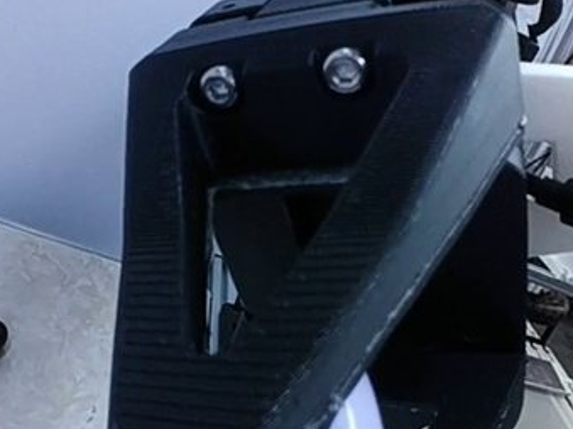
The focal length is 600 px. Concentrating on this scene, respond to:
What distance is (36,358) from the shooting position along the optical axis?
0.487 metres

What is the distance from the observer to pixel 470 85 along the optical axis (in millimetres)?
67

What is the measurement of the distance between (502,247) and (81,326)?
50.7 centimetres

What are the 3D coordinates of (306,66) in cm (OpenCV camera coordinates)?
(0.3, -2.0, 7.9)

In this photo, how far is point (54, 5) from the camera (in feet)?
2.058

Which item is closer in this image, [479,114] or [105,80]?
[479,114]

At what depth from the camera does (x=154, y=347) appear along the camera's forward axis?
6.0cm

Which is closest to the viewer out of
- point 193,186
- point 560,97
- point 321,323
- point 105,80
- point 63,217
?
point 321,323

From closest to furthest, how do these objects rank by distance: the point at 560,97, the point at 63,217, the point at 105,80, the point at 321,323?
the point at 321,323 → the point at 560,97 → the point at 105,80 → the point at 63,217

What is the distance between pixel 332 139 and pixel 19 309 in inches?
21.00

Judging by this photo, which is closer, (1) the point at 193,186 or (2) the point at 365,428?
(2) the point at 365,428

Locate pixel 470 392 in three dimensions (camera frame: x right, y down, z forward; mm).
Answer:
(41, 40, 126)

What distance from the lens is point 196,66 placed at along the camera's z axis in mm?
87

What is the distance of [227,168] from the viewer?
90 mm

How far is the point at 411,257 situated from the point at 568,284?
4.468 ft

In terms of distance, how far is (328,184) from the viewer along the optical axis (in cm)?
8.2

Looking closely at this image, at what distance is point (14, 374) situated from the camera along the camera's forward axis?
459 millimetres

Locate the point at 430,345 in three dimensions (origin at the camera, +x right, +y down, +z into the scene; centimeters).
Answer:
(3.5, 3.1, 13.9)

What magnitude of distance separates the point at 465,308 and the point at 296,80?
0.241ft

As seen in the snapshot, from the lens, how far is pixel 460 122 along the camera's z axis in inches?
2.58

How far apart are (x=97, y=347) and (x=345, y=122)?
51.0 centimetres

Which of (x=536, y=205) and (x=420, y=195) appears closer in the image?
(x=420, y=195)

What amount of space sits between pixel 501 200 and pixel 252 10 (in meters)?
0.059
